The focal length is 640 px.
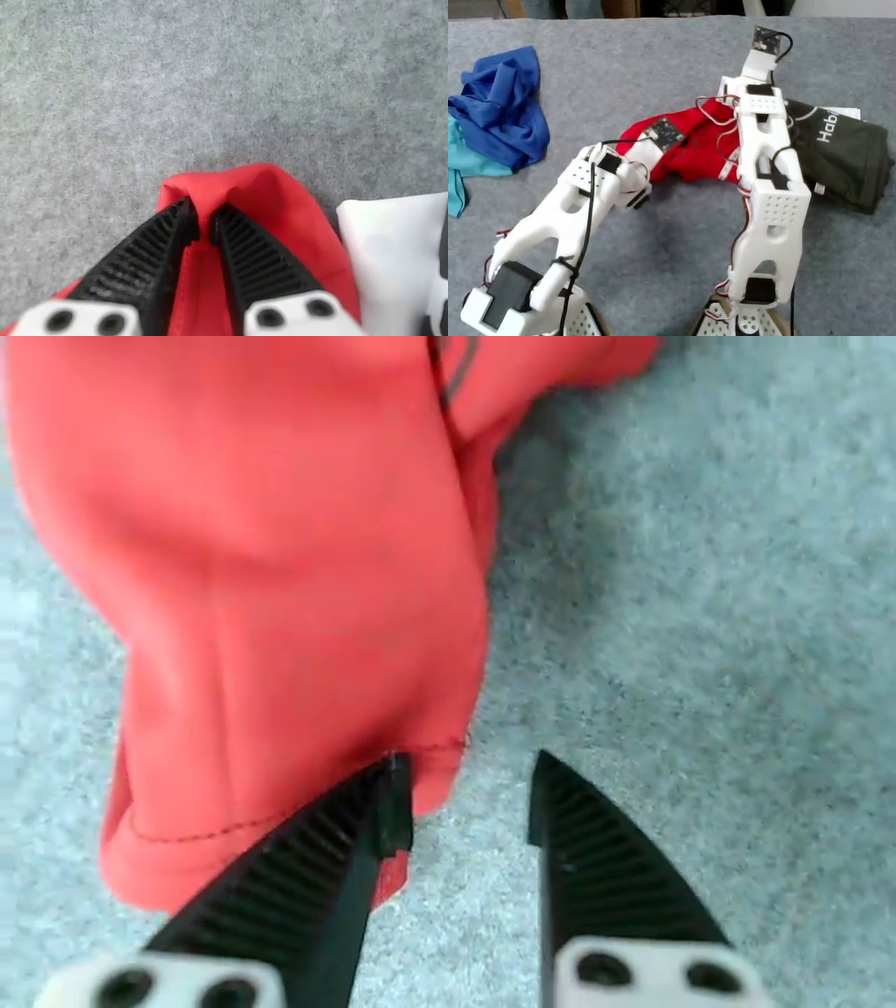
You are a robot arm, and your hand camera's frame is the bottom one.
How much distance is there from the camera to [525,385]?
11.3cm

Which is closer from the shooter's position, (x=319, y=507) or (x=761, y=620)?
(x=319, y=507)

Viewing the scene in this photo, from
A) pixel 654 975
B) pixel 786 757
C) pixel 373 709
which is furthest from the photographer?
pixel 786 757

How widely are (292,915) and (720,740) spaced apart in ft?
0.356

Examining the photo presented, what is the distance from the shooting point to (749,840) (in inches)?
6.08

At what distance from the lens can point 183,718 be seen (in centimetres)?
11.7

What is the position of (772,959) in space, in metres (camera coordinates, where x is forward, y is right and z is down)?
(0.160, 0.085, 0.074)

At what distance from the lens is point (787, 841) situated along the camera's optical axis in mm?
153

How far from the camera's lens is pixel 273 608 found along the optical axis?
4.54 inches

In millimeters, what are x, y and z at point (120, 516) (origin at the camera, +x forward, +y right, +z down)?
(113, -55, -26)

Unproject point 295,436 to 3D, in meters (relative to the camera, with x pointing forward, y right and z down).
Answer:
(0.110, -0.024, -0.040)

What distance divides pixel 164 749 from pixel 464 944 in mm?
96

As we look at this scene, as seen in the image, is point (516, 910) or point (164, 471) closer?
point (164, 471)

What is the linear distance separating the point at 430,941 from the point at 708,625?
107 mm

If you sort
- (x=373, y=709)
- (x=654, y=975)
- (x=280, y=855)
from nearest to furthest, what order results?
(x=654, y=975) < (x=280, y=855) < (x=373, y=709)

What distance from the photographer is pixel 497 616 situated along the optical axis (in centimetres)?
15.0

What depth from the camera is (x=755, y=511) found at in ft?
0.457

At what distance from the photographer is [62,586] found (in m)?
0.161

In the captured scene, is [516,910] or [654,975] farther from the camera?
[516,910]

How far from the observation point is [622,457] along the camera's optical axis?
14.0cm

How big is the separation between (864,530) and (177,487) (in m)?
0.140

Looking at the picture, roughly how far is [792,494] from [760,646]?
33mm

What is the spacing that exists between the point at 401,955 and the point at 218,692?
0.317 feet
